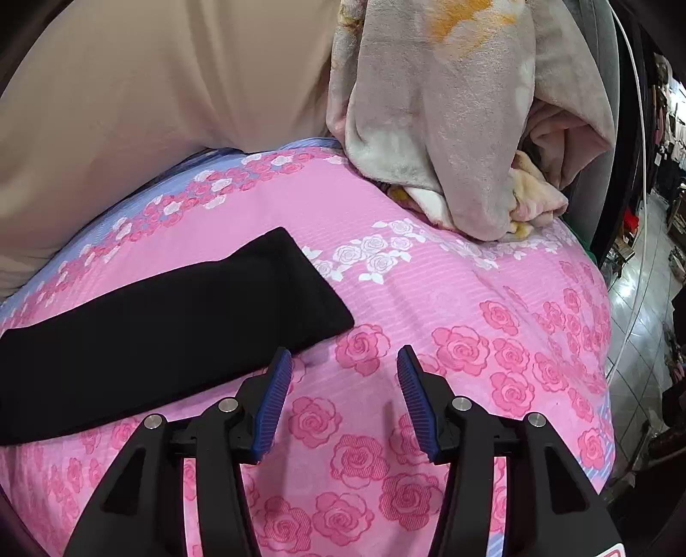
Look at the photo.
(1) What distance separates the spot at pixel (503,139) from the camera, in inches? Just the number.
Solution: 8.0
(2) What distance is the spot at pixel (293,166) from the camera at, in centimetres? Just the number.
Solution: 36.5
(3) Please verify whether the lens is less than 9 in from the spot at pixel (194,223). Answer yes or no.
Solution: no
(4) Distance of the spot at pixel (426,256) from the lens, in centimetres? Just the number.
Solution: 22.1
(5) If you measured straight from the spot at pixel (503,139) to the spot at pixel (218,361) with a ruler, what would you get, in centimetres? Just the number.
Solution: 32.2
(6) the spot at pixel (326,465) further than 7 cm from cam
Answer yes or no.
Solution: yes
